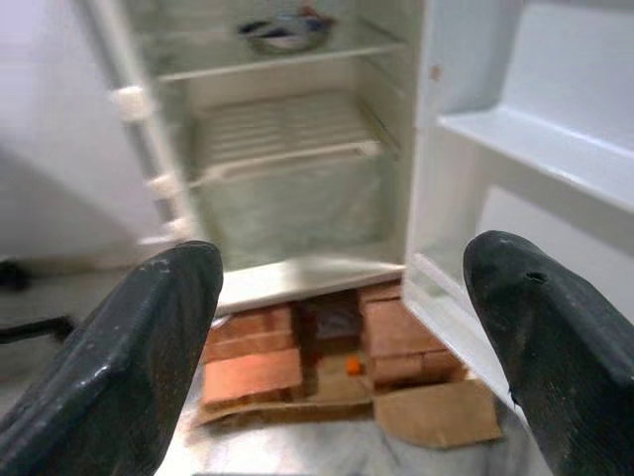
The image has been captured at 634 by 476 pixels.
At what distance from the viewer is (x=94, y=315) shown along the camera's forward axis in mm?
65

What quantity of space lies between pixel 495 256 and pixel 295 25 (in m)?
0.640

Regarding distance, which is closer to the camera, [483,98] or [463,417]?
[483,98]

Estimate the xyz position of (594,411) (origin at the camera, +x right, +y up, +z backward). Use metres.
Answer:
(0.041, -0.026, -0.060)

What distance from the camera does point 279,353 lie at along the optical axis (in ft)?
2.882

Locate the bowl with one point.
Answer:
(288, 30)

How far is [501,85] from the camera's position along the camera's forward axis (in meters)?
0.466

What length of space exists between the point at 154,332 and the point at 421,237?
0.556 m

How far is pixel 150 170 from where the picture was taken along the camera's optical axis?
0.570 meters

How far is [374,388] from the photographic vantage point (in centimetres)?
84.3

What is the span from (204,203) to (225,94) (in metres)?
0.284

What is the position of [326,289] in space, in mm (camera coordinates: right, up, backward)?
(11, -104, -813)

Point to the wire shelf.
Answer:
(282, 134)

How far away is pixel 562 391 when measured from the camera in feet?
0.219

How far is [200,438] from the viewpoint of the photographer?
0.810m

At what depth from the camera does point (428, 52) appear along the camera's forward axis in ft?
1.423

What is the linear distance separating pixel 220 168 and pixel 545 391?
67.4 centimetres

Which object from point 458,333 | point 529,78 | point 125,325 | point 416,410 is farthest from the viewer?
point 416,410

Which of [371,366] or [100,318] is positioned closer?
[100,318]
